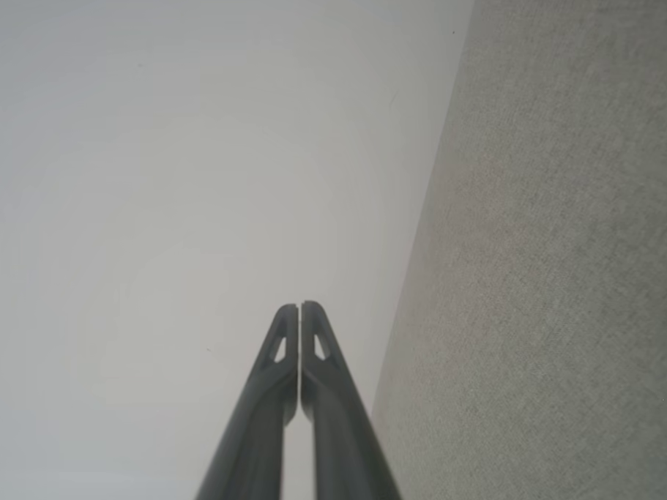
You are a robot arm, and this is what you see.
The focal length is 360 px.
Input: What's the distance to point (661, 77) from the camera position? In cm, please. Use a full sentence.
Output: Looking through the camera, point (661, 77) is about 15.9 centimetres away.
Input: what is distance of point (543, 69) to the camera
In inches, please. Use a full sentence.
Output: Point (543, 69) lies at roughly 9.2 inches from the camera.
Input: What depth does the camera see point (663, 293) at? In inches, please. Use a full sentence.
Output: Relative to the camera, point (663, 293) sits at a depth of 6.3 inches.
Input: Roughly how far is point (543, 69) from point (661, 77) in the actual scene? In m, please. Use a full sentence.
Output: Measured in 3D, the distance from point (543, 69) to point (661, 77) is 0.085 metres.
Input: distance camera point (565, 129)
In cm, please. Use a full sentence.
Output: In this image, the depth of point (565, 129) is roughly 21.3 centimetres.
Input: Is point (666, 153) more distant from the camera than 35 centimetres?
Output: nope
